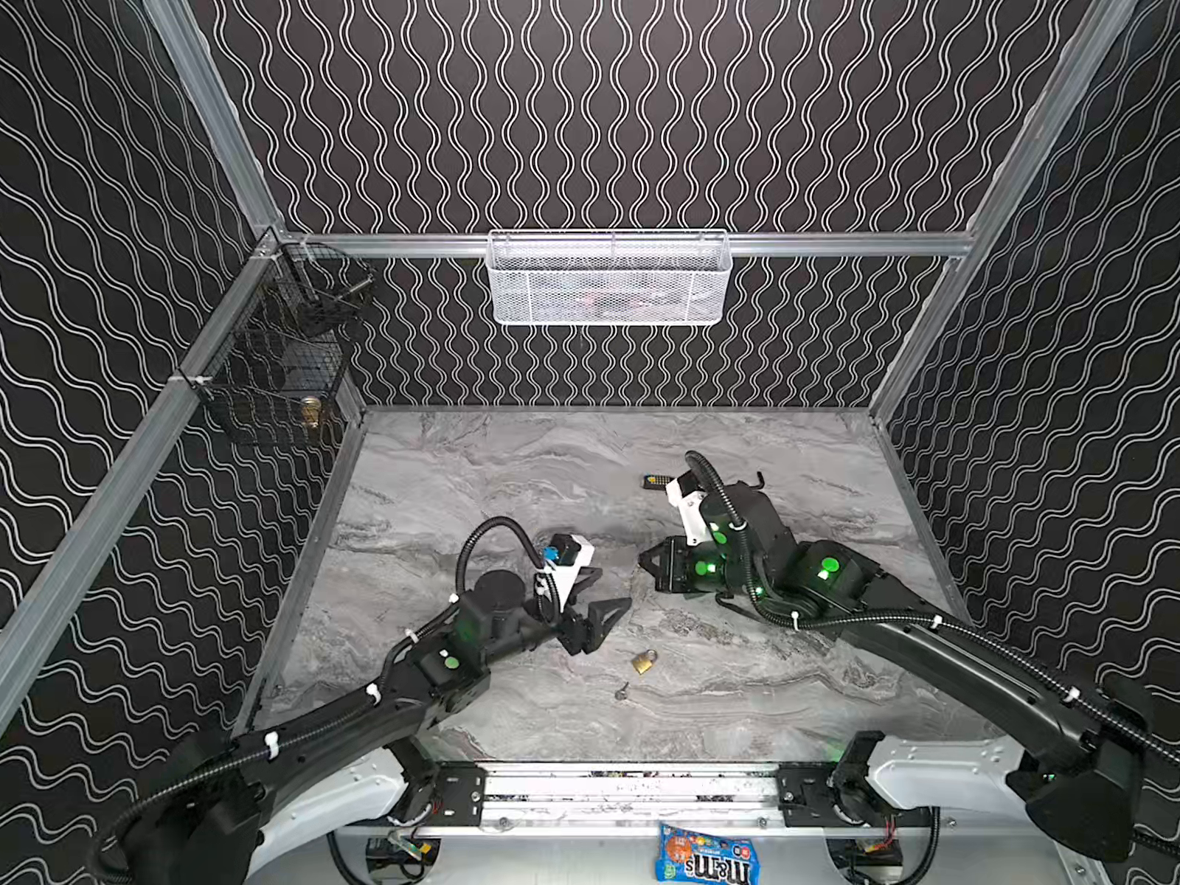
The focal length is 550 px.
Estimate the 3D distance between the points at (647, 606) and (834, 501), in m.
0.435
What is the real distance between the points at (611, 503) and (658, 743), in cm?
43.7
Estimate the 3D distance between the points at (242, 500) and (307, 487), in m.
0.209
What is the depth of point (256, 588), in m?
0.913
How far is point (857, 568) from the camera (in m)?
0.519
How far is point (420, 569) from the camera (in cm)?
97.9
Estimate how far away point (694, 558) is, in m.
0.630
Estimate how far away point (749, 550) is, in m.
0.543
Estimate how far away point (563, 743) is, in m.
0.806
